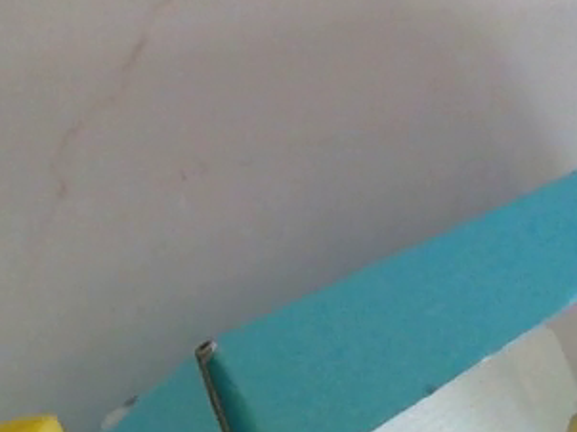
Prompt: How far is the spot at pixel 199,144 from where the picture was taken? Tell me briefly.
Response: Depth: 10.9 inches.

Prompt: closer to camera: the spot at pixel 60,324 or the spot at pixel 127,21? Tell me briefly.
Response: The spot at pixel 60,324, it seems.

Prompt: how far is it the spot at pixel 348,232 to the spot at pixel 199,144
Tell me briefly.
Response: Best guess: 2.8 inches.

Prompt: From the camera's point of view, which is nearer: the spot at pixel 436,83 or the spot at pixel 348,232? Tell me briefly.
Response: Going with the spot at pixel 348,232.

